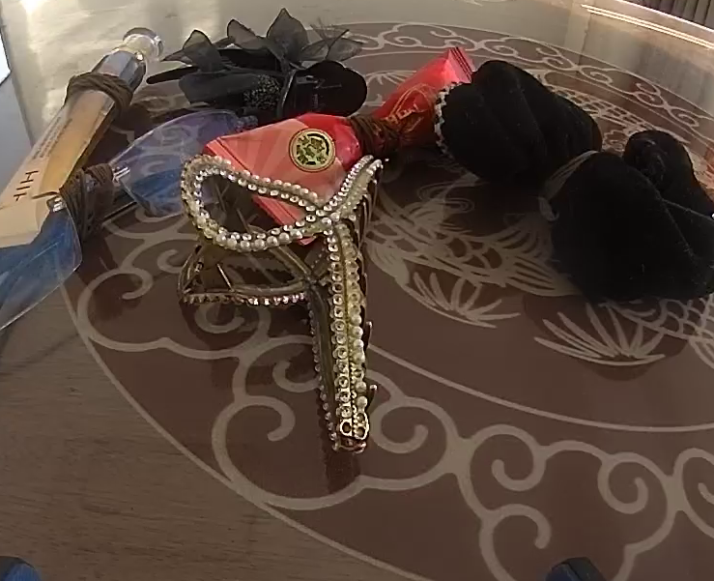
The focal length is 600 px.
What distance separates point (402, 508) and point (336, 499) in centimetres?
1.5

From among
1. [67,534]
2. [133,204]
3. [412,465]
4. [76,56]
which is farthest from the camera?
[76,56]

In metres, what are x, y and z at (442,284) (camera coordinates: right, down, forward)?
(0.025, -0.002, 0.179)

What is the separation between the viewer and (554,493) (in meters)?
0.13

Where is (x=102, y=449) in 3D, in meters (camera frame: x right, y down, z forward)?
(-0.060, 0.036, 0.128)

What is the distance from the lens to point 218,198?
163mm

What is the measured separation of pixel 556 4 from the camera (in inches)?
17.72

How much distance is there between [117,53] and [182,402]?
0.18 metres

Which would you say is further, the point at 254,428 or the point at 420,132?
the point at 420,132

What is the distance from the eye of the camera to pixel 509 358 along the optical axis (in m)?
0.16

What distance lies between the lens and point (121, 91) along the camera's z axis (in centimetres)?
23.0

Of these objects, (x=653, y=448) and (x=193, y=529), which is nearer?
(x=193, y=529)

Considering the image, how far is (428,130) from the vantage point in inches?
8.72

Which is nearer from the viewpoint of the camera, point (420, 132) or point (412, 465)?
point (412, 465)

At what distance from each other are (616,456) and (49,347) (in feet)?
0.51

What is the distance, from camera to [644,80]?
342 mm

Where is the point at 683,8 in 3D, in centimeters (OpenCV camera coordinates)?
(149.6, -134.6, 222.8)

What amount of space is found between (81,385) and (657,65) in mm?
418

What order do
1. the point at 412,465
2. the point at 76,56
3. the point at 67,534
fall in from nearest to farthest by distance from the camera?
the point at 67,534 < the point at 412,465 < the point at 76,56

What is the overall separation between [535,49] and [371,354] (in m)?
0.28

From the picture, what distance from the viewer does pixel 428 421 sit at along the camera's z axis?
14.3 centimetres

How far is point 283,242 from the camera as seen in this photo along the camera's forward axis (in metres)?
0.15

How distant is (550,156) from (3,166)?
0.21m
